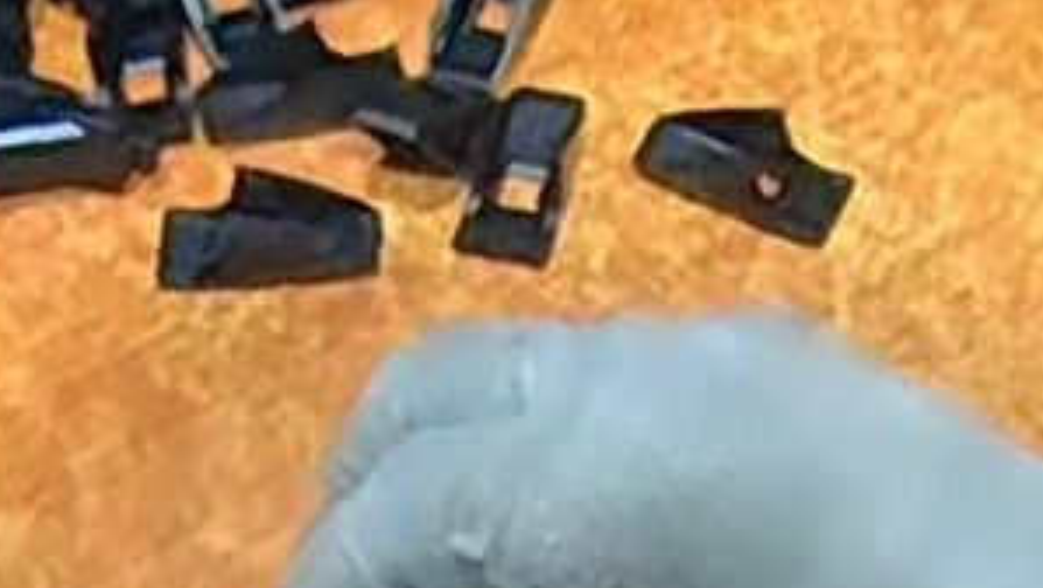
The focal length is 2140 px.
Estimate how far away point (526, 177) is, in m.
0.413
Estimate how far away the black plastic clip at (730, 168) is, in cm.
41.9
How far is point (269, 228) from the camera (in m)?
0.401
